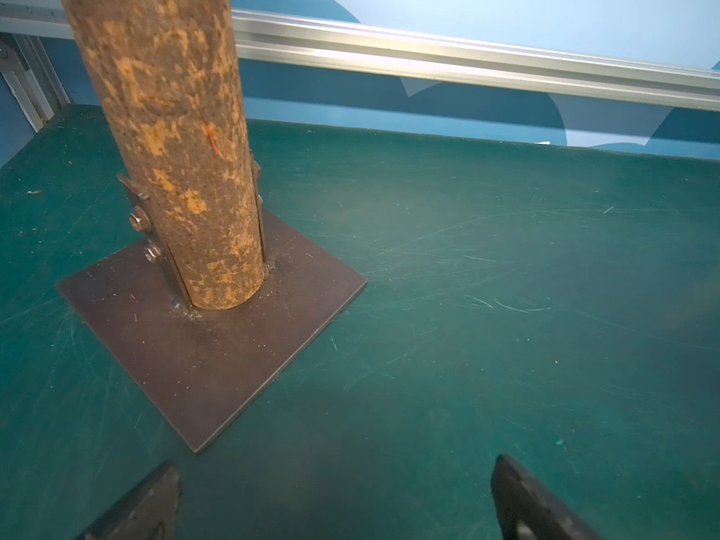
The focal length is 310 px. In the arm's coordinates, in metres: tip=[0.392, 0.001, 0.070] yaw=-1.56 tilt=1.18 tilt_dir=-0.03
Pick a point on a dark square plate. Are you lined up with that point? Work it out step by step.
Dark square plate: at (234, 360)
Spot straight below the gripper: (325, 490)
Gap right in the picture: about -0.052 m
Gap up in the picture: about 0.058 m
Picture right, in the arm's axes = (cos(yaw), sin(yaw)) = (cos(-1.56), sin(-1.56)) = (0.011, -1.000)
Picture up, in the arm's axes = (-sin(yaw), cos(yaw)) = (1.000, 0.011)
Move = gap right * picture right + gap up * picture up = -0.052 * (0.011, -1.000) + 0.058 * (1.000, 0.011) = (0.057, 0.053) m
New position = tip + move = (0.392, 0.001) + (0.057, 0.053) = (0.449, 0.054) m
Length of the move = sqrt(0.057^2 + 0.053^2) = 0.078 m
Lined up (within 0.02 m)? 0.078 >= 0.02, so no
